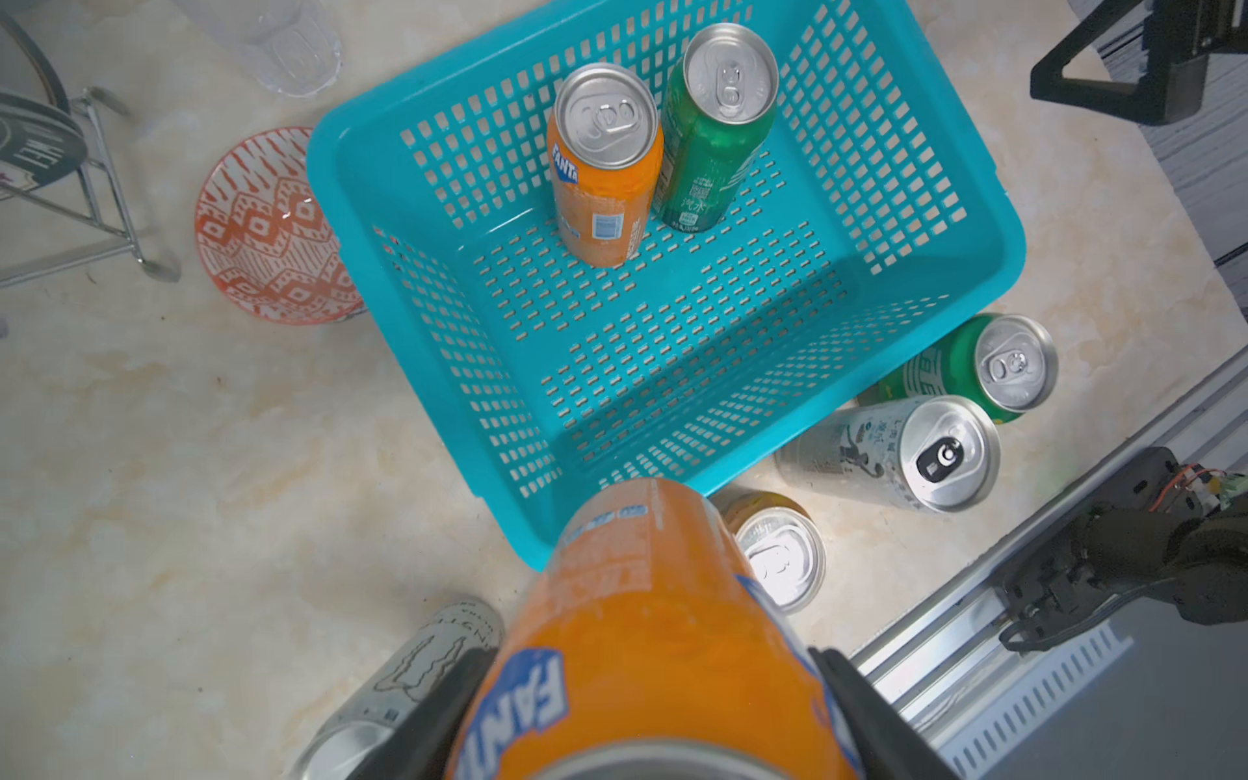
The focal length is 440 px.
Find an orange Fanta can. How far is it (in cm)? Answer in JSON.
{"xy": [604, 134], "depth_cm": 22.9}
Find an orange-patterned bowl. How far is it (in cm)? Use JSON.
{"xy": [266, 242], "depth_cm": 29.4}
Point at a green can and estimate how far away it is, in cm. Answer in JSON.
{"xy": [725, 77], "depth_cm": 23.9}
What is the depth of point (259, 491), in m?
0.30
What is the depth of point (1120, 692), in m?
0.37
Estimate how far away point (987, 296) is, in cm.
26.2
